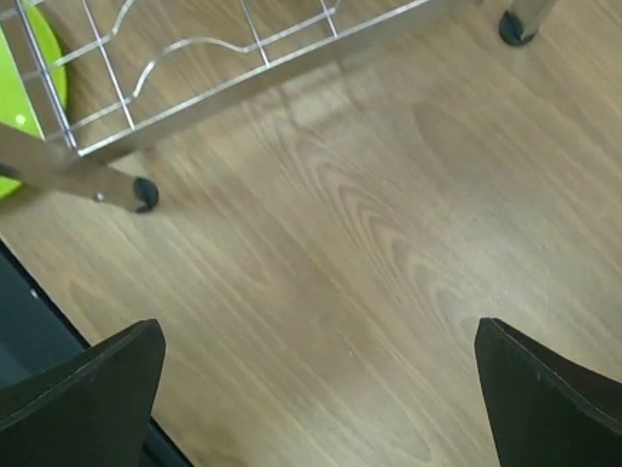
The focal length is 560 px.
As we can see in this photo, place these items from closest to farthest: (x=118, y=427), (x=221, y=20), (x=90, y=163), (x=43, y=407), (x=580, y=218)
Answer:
(x=43, y=407)
(x=118, y=427)
(x=90, y=163)
(x=580, y=218)
(x=221, y=20)

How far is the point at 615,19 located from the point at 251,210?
0.256 m

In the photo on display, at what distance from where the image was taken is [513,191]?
0.342 metres

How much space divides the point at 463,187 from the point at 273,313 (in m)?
0.142

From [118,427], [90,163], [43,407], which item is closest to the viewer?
[43,407]

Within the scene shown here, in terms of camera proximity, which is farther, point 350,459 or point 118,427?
point 350,459

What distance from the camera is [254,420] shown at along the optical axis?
35.0 centimetres

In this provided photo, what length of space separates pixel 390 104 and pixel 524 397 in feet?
0.889

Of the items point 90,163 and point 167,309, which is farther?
point 167,309

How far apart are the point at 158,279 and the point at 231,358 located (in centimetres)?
6.8

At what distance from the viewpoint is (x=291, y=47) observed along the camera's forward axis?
360 mm

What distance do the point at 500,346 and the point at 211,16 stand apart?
31.3 cm

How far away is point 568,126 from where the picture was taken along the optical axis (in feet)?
1.118

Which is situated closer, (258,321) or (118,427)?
(118,427)

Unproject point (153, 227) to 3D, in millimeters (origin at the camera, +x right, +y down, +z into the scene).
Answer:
(-101, -4, 364)

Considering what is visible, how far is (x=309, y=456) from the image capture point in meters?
0.346

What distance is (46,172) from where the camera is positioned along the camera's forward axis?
24.9cm

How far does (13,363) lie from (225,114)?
21.2 cm

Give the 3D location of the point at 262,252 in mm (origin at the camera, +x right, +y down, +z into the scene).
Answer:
(-30, 12, 356)

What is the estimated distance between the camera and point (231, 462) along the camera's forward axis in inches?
13.81

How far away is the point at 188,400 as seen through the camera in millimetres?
356

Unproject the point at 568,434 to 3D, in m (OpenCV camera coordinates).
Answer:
(0.041, 0.032, 0.086)

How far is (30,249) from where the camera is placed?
0.372 metres
